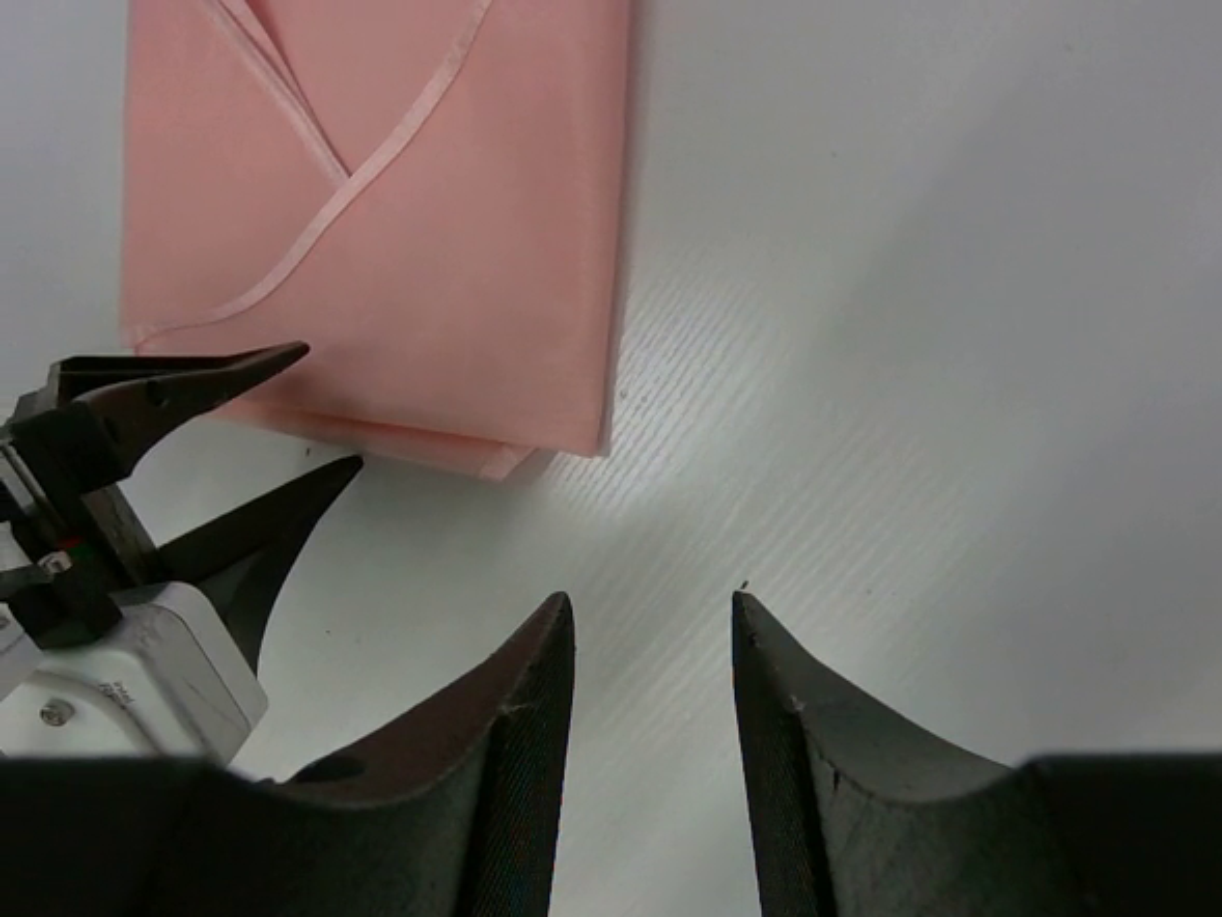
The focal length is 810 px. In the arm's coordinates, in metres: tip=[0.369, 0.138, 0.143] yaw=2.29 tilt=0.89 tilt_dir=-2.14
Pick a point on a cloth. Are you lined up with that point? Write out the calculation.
Cloth: at (380, 181)
Where the gripper would land if it went straight down: (781, 553)
Gap right in the picture: about -0.156 m
Gap up in the picture: about 0.143 m
Picture right, in the arm's axes = (cos(yaw), sin(yaw)) = (cos(2.29), sin(2.29)) = (-0.659, 0.752)
Picture up, in the arm's axes = (-sin(yaw), cos(yaw)) = (-0.752, -0.659)
Move = gap right * picture right + gap up * picture up = -0.156 * (-0.659, 0.752) + 0.143 * (-0.752, -0.659) = (-0.005, -0.212) m
New position = tip + move = (0.369, 0.138) + (-0.005, -0.212) = (0.364, -0.074) m
Distance to move = sqrt((-0.005)^2 + (-0.212)^2) = 0.212 m
Lined up (within 0.02 m)? 0.212 >= 0.02, so no
